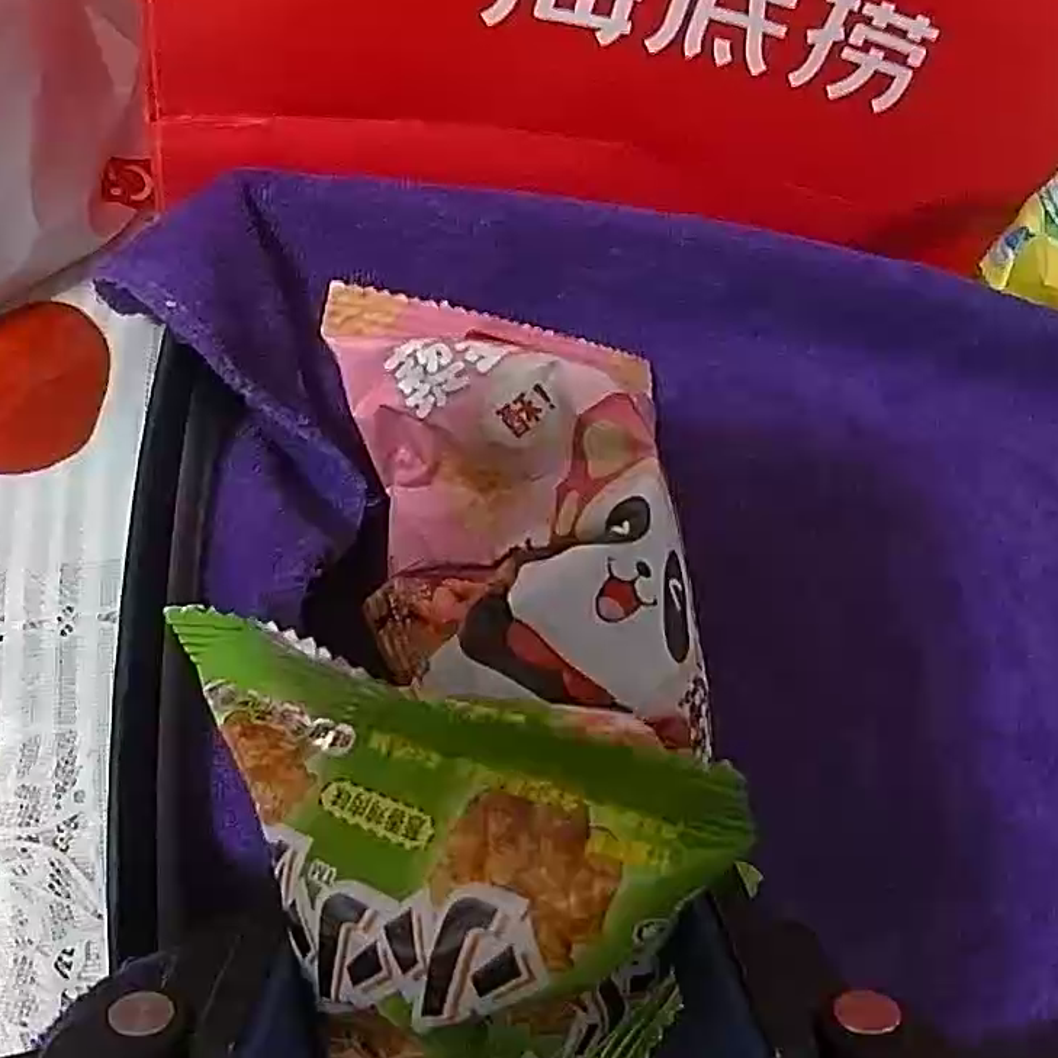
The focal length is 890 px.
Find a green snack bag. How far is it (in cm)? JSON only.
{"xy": [488, 875], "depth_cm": 8.5}
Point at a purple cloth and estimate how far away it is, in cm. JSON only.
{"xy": [883, 443], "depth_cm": 21.4}
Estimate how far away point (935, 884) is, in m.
0.17
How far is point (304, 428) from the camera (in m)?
0.15
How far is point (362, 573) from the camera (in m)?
0.15
